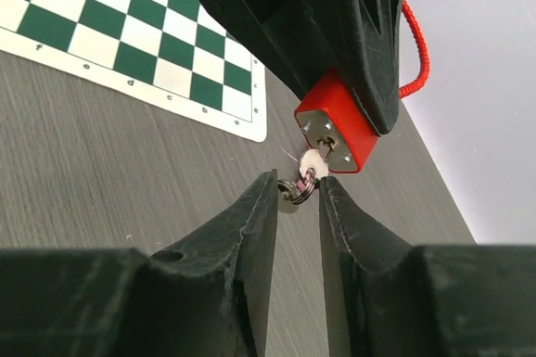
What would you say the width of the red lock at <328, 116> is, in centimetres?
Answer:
2.3
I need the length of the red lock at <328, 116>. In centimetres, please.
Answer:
3.5
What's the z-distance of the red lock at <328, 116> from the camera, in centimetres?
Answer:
14.3
